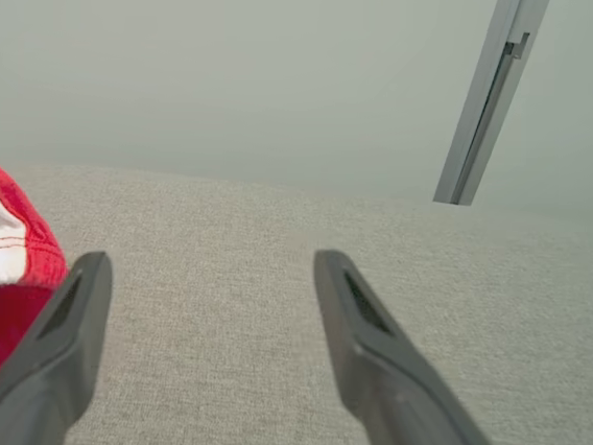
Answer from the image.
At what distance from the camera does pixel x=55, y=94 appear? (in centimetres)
Roughly 69.6 cm
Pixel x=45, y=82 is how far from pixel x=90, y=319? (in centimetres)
Roughly 71.4 cm
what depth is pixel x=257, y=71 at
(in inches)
Roughly 27.9 in
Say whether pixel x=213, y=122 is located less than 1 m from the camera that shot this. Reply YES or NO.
YES
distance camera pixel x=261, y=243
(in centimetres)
Roughly 38.8 cm
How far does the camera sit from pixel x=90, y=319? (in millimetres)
Roughly 84 mm
